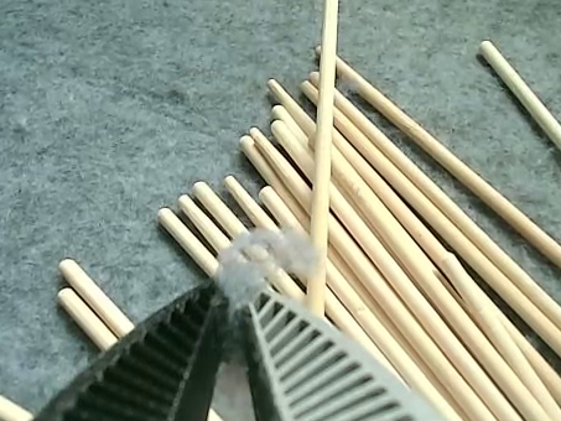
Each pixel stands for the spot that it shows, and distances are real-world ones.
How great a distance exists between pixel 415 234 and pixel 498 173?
0.045 metres

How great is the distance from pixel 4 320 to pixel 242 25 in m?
0.149

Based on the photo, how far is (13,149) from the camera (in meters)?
0.205

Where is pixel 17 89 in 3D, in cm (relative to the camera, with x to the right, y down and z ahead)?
(-10.4, -4.8, 21.8)

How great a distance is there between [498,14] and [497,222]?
10.6cm

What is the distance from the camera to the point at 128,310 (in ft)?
0.585

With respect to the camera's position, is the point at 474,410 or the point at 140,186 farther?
the point at 140,186

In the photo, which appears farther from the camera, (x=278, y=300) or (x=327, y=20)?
(x=327, y=20)

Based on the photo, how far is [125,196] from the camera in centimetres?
19.8

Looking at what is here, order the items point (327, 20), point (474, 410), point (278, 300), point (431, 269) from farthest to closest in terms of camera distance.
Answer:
point (327, 20) > point (431, 269) > point (474, 410) > point (278, 300)

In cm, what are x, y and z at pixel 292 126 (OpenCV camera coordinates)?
(0.5, -3.1, 20.8)

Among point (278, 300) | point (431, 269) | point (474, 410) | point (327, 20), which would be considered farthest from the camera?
point (327, 20)

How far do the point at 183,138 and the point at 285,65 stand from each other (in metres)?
0.054

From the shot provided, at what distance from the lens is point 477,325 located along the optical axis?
17.8 centimetres

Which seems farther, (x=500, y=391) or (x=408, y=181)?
(x=408, y=181)

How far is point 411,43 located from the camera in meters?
0.239

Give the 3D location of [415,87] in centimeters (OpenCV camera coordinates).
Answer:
(5.5, -5.0, 22.7)

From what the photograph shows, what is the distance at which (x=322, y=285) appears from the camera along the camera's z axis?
171mm

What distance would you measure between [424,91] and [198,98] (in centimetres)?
9.1

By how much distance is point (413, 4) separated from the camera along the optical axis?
9.87 inches

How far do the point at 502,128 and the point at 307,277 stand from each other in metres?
0.105

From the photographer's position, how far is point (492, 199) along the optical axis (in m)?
0.199

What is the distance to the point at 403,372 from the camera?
6.64 inches
